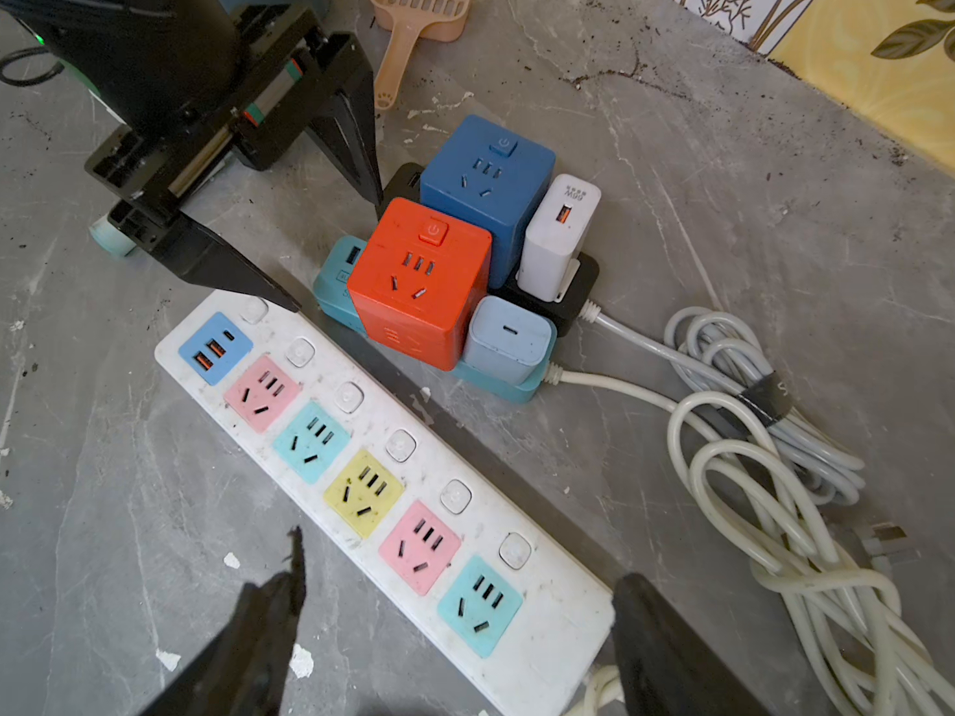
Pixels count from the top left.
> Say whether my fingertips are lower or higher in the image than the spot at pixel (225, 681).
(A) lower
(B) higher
B
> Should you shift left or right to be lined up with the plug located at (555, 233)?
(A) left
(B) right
B
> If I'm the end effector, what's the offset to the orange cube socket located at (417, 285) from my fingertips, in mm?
Left: 16 mm, up: 17 mm, forward: 146 mm.
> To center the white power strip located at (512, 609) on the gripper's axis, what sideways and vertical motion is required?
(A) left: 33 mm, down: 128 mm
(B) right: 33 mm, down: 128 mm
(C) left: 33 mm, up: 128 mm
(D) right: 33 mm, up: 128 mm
B
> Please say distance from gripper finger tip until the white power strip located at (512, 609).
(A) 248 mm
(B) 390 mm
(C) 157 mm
C
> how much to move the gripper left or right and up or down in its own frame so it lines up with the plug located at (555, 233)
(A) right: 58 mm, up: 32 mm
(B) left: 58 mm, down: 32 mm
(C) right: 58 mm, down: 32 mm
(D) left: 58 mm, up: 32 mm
A
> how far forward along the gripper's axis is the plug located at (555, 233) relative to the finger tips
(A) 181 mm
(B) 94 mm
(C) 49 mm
A
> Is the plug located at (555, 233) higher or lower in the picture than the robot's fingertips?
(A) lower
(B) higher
B
